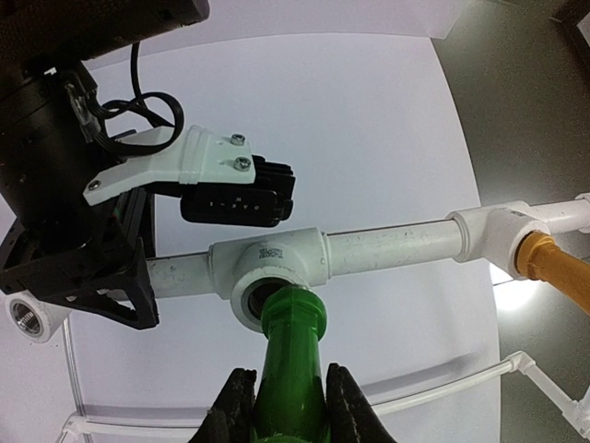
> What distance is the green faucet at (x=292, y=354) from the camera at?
9.7 centimeters
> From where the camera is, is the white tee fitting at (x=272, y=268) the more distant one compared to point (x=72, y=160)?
Yes
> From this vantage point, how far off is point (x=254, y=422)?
7.1 centimeters
